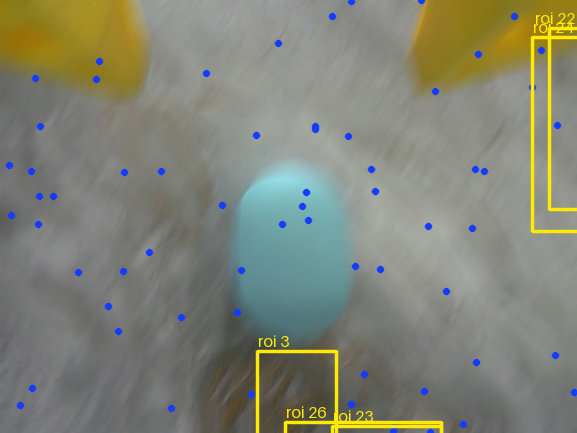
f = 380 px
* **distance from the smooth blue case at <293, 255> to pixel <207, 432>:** 7.2 cm.
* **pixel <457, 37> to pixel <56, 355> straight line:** 15.5 cm.
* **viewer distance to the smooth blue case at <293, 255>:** 12.6 cm.
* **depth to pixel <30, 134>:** 14.6 cm.
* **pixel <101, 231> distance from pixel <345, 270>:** 9.4 cm.
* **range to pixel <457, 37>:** 7.3 cm.
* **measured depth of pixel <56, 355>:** 13.1 cm.
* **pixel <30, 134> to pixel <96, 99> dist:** 2.9 cm.
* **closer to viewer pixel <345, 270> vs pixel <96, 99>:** Pixel <345, 270>.
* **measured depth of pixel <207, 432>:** 13.4 cm.
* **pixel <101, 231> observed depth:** 14.3 cm.
